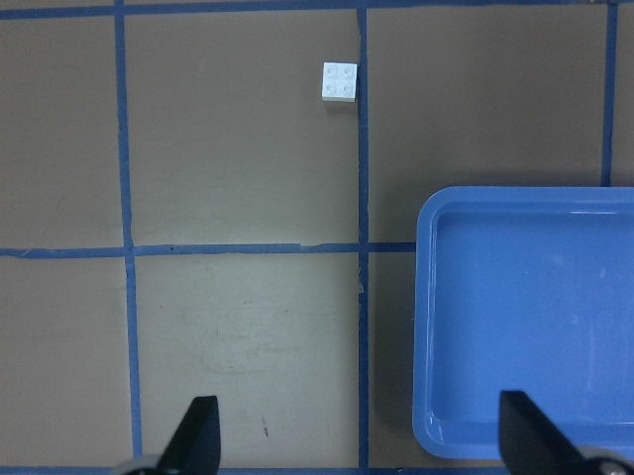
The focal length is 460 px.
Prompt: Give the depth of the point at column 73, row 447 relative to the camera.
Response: 49.3 centimetres

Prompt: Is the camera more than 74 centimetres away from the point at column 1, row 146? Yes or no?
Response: No

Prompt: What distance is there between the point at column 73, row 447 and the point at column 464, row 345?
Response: 42.9 centimetres

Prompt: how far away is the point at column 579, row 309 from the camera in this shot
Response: 46.5 centimetres

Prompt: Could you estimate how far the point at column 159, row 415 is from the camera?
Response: 48.7 centimetres

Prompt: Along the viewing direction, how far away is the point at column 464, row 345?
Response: 47.1 centimetres

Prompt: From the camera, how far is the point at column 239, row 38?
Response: 45.2 centimetres

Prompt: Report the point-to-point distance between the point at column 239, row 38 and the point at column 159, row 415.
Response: 39.7 centimetres

